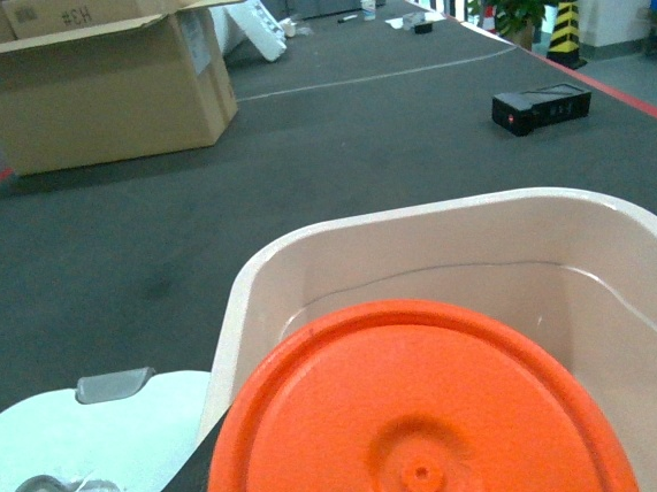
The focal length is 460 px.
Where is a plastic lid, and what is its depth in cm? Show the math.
Location: (410, 425)
Edges: (223, 425), (609, 425)
Size in the image = 609 - 223 = 386 px
Physical size ~ 5.4 cm
Depth = focal length * physical size / size in the image = 460 * 5.4 / 386 = 6.4 cm
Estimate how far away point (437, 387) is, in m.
0.066
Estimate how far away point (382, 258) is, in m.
0.297
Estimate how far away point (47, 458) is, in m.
0.359
